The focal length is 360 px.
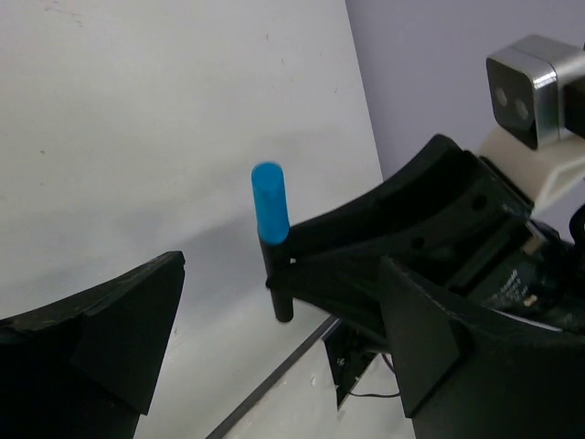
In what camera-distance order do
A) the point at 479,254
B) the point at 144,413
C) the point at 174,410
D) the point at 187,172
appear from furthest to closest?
the point at 187,172 > the point at 174,410 > the point at 479,254 > the point at 144,413

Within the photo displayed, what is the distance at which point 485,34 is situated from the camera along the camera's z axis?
611 millimetres

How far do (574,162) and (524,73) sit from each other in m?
0.04

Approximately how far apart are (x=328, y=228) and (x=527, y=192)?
0.10m

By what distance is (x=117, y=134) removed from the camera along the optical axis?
0.973 feet

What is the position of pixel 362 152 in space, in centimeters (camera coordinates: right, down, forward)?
(13.2, -13.3, 67.9)

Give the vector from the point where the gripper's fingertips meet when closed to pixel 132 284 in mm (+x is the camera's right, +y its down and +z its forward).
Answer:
(-41, 2, -44)

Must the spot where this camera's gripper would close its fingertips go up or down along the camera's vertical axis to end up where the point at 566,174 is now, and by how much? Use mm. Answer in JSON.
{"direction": "up", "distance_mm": 38}

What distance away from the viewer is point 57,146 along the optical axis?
0.26m

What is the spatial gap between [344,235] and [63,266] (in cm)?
20.0

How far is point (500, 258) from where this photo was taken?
0.17 metres

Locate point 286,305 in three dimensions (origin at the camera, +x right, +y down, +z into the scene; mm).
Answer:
(-3, 48, 208)

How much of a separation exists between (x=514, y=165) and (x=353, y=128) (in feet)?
1.64

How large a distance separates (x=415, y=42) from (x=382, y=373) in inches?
24.46

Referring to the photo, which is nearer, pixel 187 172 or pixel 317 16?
pixel 187 172

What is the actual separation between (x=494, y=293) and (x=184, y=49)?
1.150 ft

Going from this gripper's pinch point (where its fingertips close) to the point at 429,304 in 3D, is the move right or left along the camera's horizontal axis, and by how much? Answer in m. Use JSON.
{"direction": "right", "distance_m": 0.041}

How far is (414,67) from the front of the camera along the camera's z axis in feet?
2.25

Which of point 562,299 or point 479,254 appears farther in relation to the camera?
point 562,299

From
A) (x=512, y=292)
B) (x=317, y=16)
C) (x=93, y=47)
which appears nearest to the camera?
(x=512, y=292)

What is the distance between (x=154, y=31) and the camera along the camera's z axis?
0.34 meters

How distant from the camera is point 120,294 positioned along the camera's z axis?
0.10m

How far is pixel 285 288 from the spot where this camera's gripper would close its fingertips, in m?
0.05

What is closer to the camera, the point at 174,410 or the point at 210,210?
the point at 174,410

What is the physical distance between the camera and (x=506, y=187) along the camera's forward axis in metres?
0.17

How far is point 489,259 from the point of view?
16.4 cm

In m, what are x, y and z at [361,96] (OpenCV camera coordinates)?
(0.135, -0.248, 0.702)
